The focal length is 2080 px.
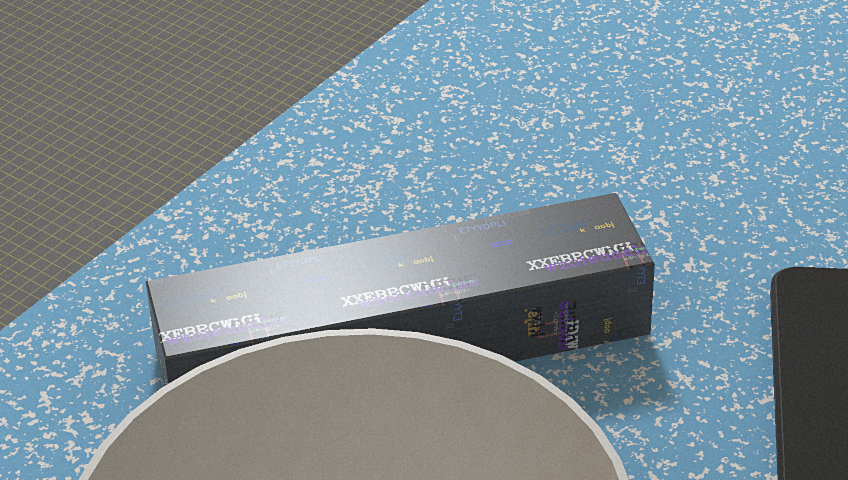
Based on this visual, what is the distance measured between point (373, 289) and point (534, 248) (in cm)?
6.4

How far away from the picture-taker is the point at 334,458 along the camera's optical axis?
0.73 meters

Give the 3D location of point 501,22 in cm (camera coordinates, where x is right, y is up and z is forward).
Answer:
(3.6, 10.1, 96.4)

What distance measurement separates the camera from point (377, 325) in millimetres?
758

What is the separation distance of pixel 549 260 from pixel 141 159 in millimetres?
1200

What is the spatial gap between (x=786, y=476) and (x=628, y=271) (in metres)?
0.10

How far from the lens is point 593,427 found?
68.5 centimetres

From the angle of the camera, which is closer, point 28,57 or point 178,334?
point 178,334

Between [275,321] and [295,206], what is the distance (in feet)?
0.39

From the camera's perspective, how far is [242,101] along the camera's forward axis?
6.558 feet

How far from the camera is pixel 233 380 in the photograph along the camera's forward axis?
719mm

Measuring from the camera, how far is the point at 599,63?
937 mm

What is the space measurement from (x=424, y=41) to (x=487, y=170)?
0.10 meters

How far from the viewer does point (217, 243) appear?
2.778 feet

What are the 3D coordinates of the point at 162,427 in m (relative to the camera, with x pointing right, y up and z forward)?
(-0.089, -0.064, 0.706)

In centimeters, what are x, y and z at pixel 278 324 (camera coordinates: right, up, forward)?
(-5.3, -3.1, 75.3)

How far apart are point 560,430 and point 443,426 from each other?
0.154 feet

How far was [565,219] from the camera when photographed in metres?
0.80

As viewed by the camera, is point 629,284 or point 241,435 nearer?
point 241,435

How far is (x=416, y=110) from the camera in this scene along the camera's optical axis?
35.94 inches

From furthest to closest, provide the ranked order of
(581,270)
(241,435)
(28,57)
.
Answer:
(28,57), (581,270), (241,435)

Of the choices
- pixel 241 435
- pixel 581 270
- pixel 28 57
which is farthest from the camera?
pixel 28 57

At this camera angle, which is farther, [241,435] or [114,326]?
[114,326]
